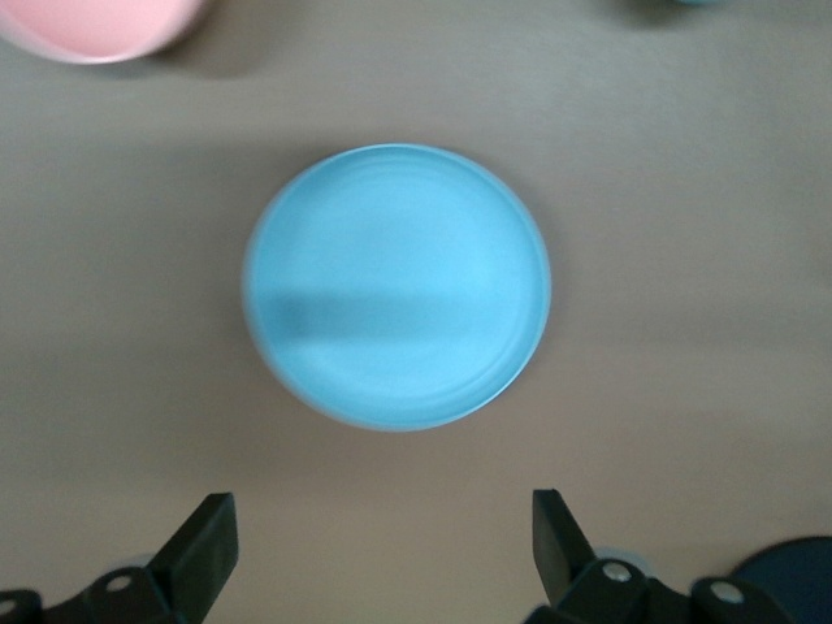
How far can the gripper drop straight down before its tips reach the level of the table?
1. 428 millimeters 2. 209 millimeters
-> 2.
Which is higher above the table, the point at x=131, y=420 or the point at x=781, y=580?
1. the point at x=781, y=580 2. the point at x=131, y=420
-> 1.
